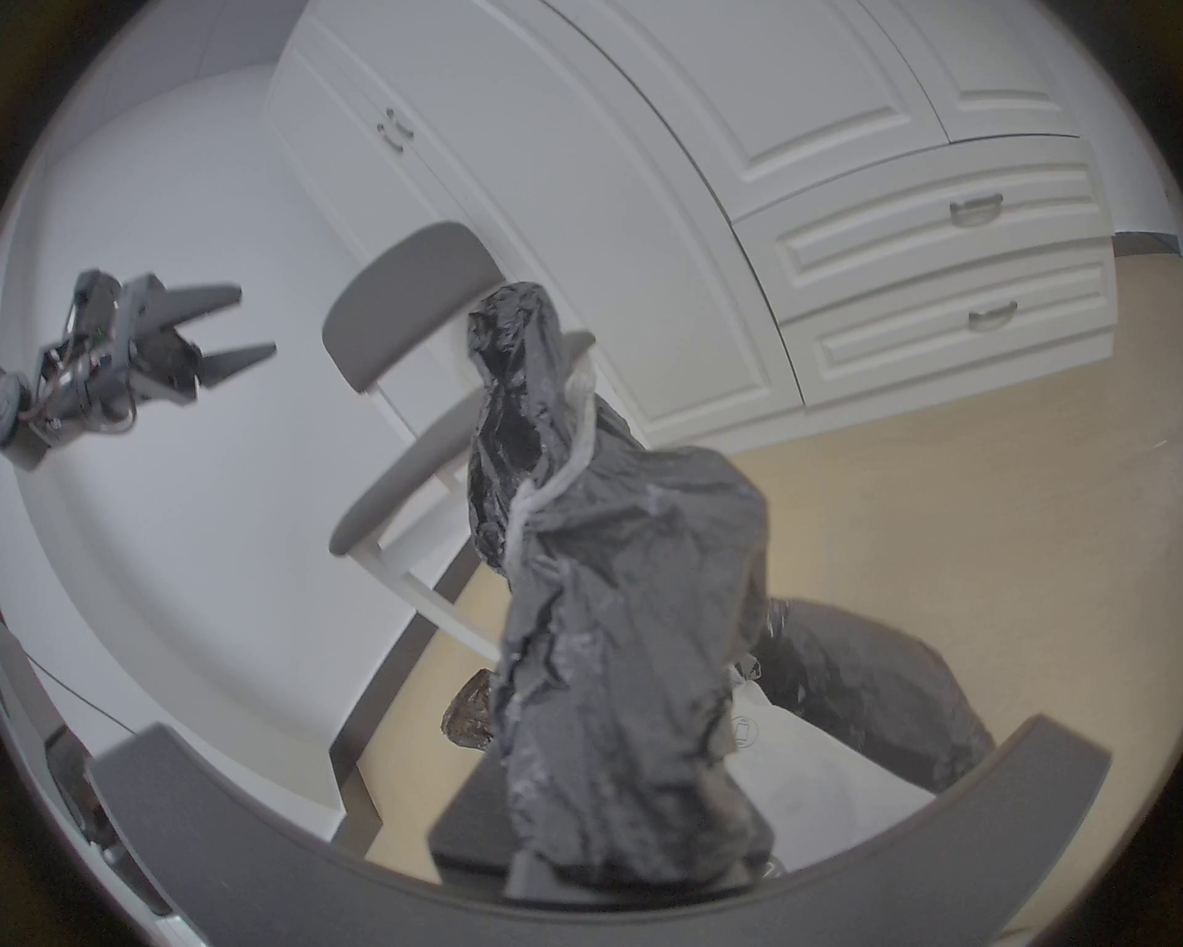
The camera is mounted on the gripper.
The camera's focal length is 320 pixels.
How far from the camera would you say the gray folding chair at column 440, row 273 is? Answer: 52.6 cm.
